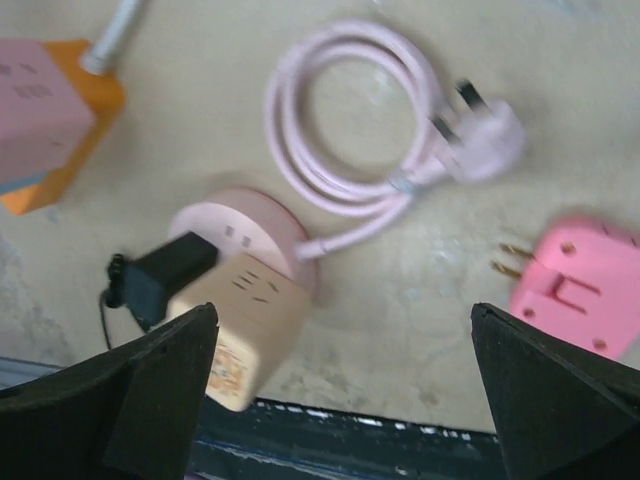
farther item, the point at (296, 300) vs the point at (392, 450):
the point at (392, 450)
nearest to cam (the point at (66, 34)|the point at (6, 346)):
the point at (66, 34)
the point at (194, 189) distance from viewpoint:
30 centimeters
